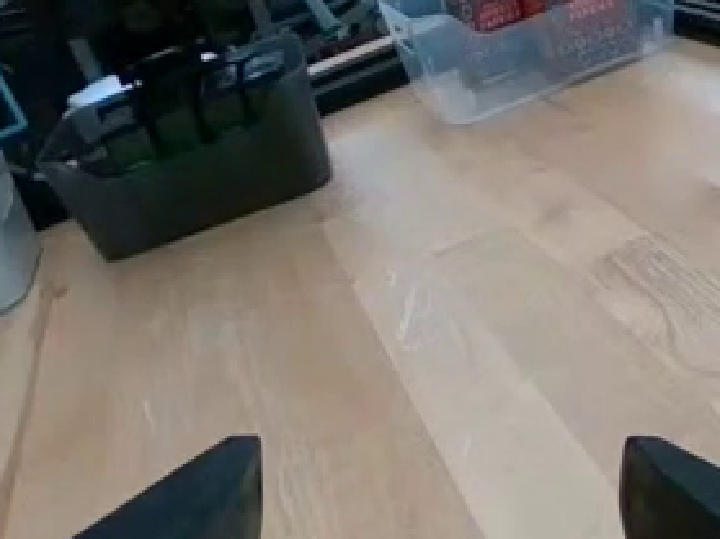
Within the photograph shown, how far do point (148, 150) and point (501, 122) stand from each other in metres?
0.244

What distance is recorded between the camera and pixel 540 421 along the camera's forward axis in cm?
31.4

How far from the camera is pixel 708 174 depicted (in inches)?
17.19

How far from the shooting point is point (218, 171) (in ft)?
1.864

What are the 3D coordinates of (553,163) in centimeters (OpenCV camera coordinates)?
(11.7, -6.3, 50.5)

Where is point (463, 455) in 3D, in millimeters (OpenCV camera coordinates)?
(39, 71, 310)

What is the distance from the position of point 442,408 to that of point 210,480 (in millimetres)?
258

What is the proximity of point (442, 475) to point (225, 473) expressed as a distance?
227 mm

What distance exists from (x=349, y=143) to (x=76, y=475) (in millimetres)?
357

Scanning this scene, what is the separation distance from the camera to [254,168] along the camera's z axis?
571 millimetres

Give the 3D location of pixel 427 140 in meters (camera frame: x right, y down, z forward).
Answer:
(0.049, -0.092, 0.606)

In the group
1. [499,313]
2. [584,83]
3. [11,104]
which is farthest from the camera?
[11,104]

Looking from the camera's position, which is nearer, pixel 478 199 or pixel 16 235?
pixel 478 199

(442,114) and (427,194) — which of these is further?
(442,114)

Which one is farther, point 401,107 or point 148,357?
point 401,107

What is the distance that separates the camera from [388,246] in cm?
48.0

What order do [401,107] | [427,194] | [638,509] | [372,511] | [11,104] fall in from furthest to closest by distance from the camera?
1. [11,104]
2. [401,107]
3. [427,194]
4. [372,511]
5. [638,509]

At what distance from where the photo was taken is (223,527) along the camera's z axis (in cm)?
8.1

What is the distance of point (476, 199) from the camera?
19.56 inches

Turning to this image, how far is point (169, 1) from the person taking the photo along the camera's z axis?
0.531 meters

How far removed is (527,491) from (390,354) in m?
0.115

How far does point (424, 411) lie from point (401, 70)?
0.455 meters

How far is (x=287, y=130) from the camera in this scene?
56.2cm
